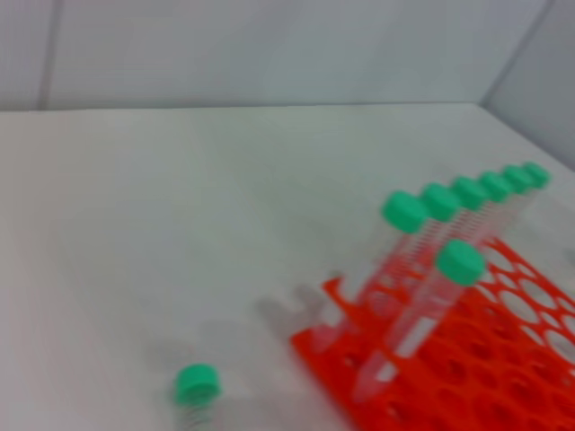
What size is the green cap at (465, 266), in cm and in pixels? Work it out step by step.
True span ≈ 2.0 cm
Edges: (441, 249), (480, 276)
Span in the image = √((480 − 441)² + (276 − 249)²) = 47 px
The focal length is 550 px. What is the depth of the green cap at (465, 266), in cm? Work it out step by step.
Depth = focal length × true span / span in the image = 550 × 2.0 / 47 = 23.4 cm
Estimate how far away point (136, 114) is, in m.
0.45
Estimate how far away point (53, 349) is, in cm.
25.3
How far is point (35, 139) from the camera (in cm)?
36.7
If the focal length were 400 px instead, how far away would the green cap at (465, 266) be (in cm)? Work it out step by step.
Depth = focal length × true span / span in the image = 400 × 2.0 / 47 = 17.0 cm
